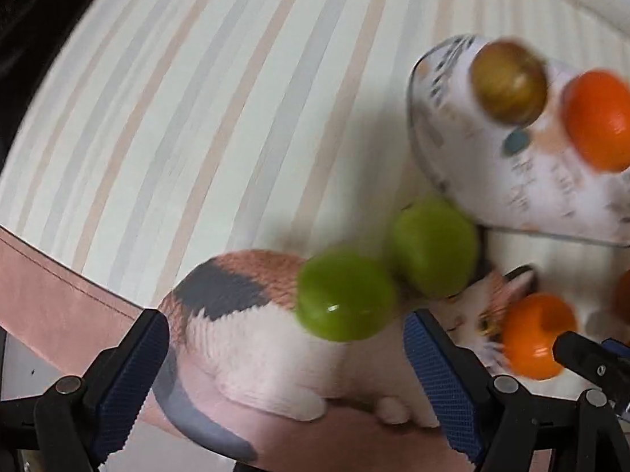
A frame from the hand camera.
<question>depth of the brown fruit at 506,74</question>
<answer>around 19.2 centimeters</answer>
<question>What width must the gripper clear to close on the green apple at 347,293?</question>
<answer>around 5.8 centimeters</answer>
